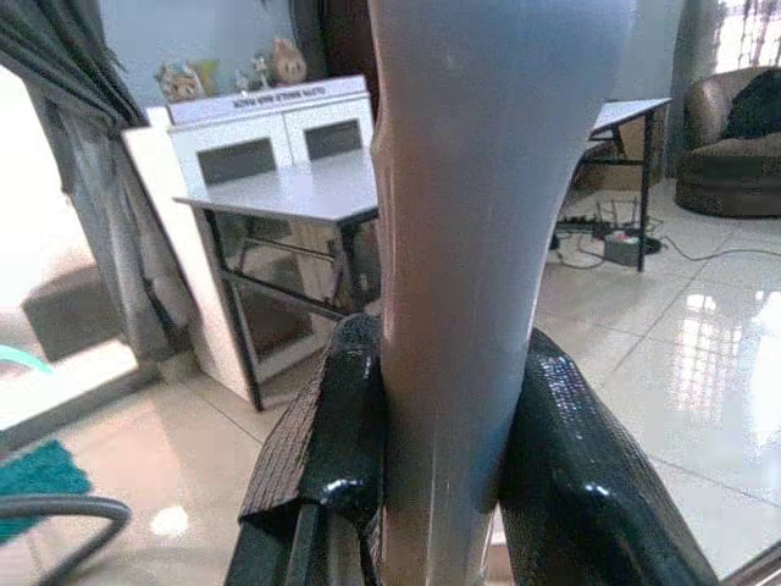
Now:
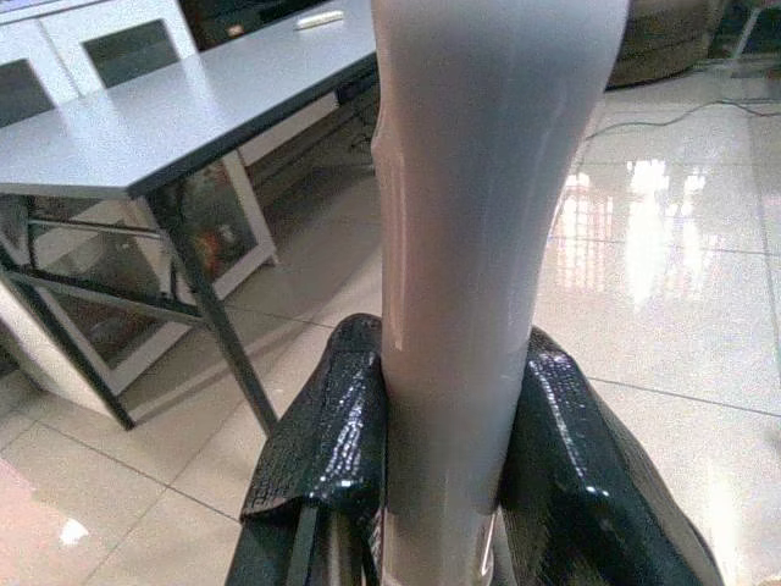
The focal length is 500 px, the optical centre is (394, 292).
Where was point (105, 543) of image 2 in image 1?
[228, 486]
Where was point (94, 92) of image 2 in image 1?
[302, 161]
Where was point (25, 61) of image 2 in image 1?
[268, 138]
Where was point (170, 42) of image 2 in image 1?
[359, 134]
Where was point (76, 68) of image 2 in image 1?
[295, 146]
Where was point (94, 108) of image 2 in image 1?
[303, 172]
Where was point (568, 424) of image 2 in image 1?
on the gripper
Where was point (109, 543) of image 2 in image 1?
[231, 486]
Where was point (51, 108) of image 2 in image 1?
[274, 168]
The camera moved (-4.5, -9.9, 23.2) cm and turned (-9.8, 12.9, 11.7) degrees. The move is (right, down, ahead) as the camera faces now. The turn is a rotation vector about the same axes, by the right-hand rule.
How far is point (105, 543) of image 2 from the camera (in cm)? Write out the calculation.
Same point in image 1: (228, 486)
Lens distortion: small
With the camera's turn undone = (228, 486) rotated by (9.8, -12.9, -11.7) degrees = (143, 448)
Shift in y = 448 - 543 = -95 px
Pixels from centre = 448 - 292 = 156 px
Depth = (focal length × move down - pixels from centre × move ahead) / shift = (500 × (-9.9) - 156 × 23.2) / (-95) = (-4950 - 3619.2) / (-95) = -8569.2 / (-95) = 90.2 cm
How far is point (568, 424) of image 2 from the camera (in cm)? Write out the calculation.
Same point in image 1: it moves with the camera, so can't triangulate
Depth by eye ≈ 6.0 cm
